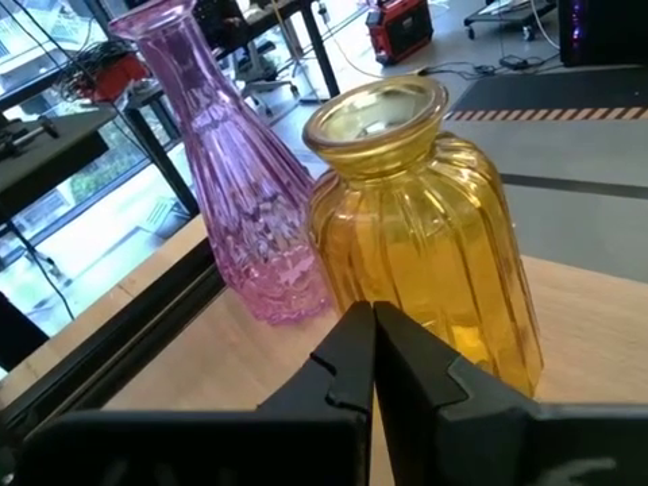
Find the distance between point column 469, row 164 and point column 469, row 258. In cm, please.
About 2.6 centimetres.
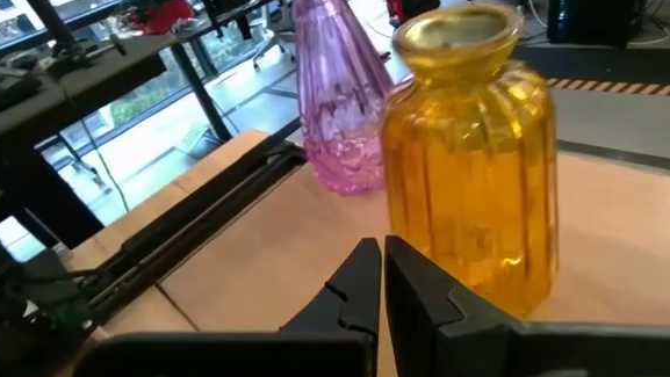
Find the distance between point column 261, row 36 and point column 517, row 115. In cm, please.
About 373.7 centimetres.
